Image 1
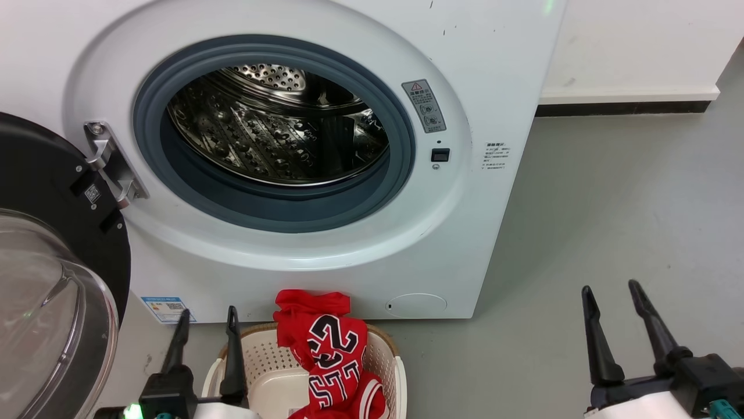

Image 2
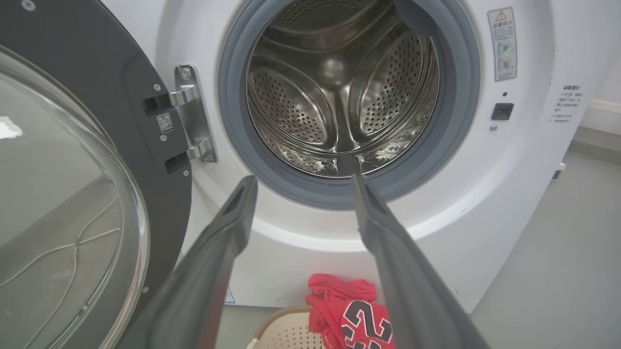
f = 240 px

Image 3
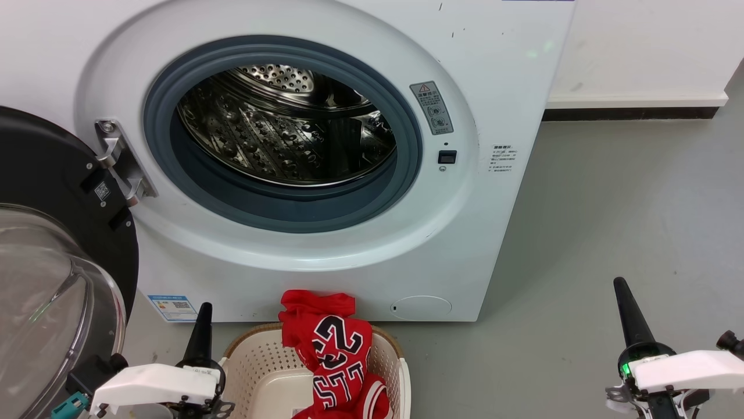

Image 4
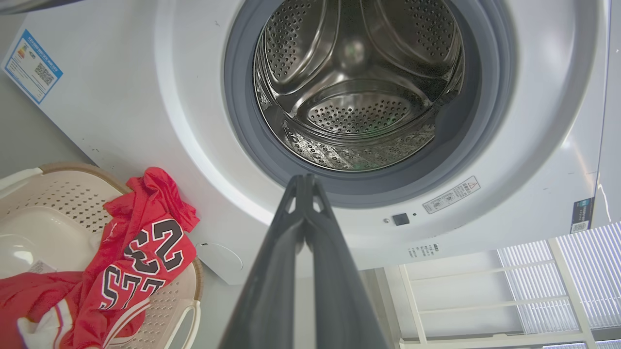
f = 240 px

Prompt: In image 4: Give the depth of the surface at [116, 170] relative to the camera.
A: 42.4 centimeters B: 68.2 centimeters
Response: A

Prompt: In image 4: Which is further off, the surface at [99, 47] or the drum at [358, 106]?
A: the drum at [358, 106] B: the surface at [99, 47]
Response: A

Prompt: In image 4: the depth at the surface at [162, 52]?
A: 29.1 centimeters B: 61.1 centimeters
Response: A

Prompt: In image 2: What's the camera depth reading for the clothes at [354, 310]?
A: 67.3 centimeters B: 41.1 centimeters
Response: B

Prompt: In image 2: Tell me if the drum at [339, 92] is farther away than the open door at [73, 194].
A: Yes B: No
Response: A

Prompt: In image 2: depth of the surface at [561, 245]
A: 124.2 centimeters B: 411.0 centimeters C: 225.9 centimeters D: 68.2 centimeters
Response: D

